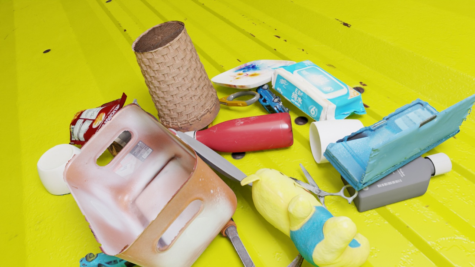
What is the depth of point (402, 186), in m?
0.570
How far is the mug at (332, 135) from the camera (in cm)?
64.3
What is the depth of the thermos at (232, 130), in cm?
72.6
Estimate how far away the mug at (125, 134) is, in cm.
77.1
